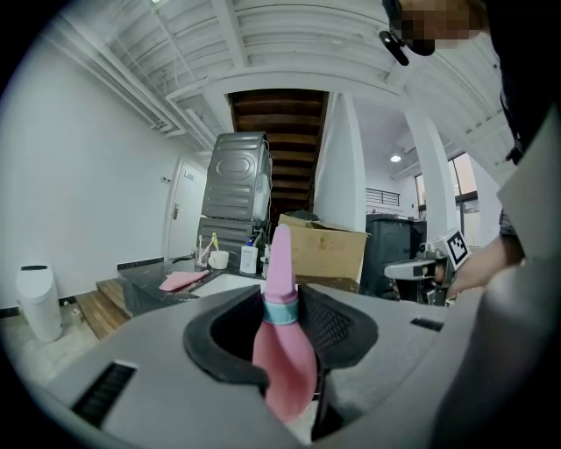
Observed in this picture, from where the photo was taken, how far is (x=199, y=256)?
678mm

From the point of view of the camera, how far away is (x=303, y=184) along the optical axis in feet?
8.005

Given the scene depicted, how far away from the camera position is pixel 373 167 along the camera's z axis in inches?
180.69

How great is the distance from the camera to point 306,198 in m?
2.652

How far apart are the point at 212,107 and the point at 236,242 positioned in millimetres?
1816

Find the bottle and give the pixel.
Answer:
(283, 351)

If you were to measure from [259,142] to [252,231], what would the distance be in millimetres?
800

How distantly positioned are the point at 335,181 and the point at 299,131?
94.8 cm

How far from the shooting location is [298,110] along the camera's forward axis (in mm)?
1430

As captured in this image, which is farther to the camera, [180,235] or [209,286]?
[180,235]

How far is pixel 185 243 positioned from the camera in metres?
2.618

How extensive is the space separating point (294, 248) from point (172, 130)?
8.462 ft

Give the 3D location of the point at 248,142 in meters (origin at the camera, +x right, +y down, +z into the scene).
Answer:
(-0.288, -0.738, 1.079)

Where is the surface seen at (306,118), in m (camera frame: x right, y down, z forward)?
(0.360, -1.436, 1.520)

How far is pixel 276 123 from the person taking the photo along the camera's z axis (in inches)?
61.30

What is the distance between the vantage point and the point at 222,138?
110.0cm

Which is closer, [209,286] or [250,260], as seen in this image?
[209,286]

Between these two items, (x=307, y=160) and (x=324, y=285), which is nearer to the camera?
(x=324, y=285)
